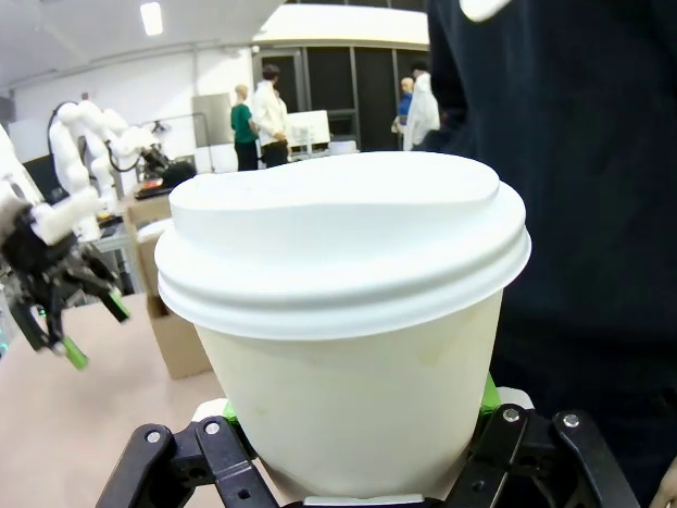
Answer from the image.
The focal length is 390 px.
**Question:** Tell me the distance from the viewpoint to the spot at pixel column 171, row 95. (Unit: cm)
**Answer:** 551.5cm.

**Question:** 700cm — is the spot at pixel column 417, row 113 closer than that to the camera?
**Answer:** Yes.

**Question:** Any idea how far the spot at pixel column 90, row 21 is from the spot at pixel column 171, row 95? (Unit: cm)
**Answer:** 252.6cm.

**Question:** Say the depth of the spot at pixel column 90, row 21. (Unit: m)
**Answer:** 2.992m.

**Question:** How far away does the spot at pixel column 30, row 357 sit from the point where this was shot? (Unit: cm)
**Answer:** 52.7cm.

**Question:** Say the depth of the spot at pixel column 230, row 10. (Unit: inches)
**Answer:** 153.1in.

